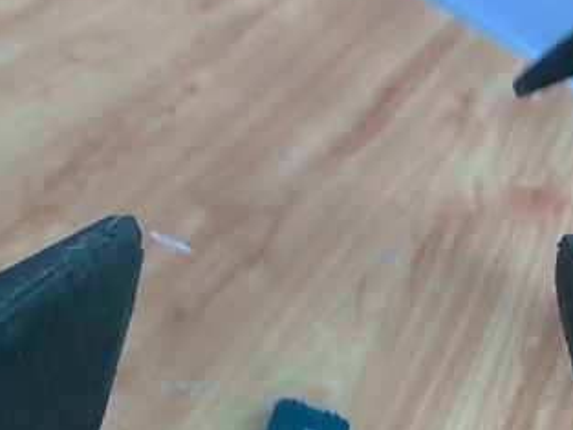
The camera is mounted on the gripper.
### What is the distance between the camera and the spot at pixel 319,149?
51.4 cm

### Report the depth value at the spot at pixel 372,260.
46.6 cm

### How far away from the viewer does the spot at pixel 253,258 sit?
44.6 cm

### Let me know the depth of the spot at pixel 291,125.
52.2 cm

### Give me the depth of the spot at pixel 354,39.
60.2 cm

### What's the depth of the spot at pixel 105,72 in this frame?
51.0 cm

